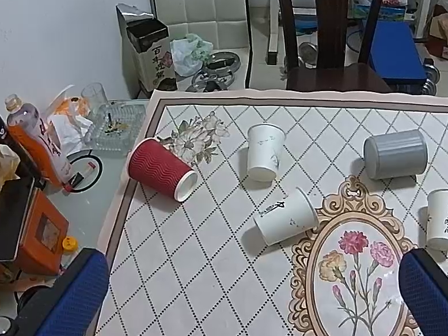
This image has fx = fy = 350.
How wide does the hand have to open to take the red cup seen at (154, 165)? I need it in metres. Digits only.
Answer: 0.065
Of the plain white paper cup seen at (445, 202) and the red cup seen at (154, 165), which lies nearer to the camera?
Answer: plain white paper cup
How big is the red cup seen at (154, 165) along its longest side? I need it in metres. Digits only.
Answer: 0.116
